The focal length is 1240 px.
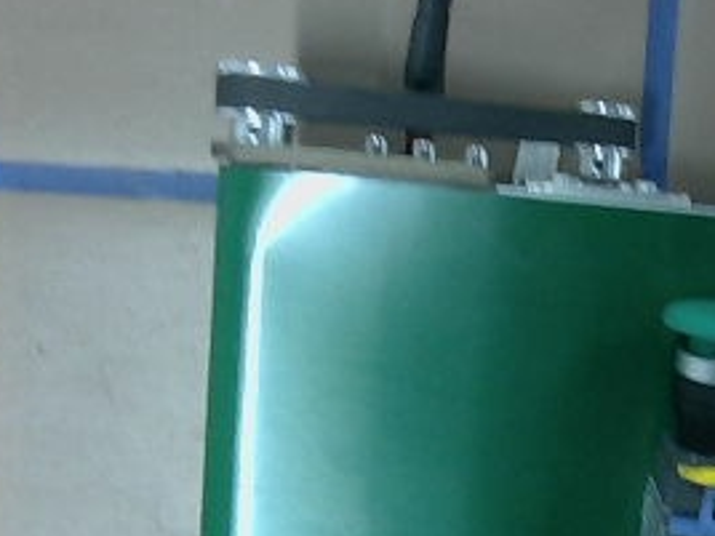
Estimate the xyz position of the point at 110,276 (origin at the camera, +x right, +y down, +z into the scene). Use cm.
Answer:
(-8.3, 0.3, 43.8)

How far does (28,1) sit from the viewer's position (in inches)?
17.06

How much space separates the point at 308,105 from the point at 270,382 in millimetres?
79

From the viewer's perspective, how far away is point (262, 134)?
1.175ft

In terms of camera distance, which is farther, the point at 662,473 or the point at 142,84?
the point at 142,84

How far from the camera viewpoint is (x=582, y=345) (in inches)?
13.78

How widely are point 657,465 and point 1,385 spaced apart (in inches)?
9.11

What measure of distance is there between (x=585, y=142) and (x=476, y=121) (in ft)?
0.11

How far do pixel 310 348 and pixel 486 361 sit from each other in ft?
0.17

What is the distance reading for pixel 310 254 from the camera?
356mm

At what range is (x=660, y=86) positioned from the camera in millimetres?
409

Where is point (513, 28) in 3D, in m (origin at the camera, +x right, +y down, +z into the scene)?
(0.052, -0.079, 0.414)

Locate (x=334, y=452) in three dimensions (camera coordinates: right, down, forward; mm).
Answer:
(-7, 53, 359)

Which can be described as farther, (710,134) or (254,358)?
(710,134)

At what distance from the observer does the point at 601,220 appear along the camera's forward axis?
34.6 centimetres

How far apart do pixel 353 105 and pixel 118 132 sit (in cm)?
10.8

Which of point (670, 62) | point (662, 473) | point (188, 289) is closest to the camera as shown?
point (662, 473)

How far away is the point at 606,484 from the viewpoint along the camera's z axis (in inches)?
13.83

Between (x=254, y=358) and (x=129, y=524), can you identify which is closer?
(x=254, y=358)

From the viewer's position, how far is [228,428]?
1.190 feet

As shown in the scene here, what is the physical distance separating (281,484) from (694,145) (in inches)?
6.97

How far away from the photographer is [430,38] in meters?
0.41

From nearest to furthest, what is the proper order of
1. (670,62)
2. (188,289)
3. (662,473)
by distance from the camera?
(662,473), (670,62), (188,289)
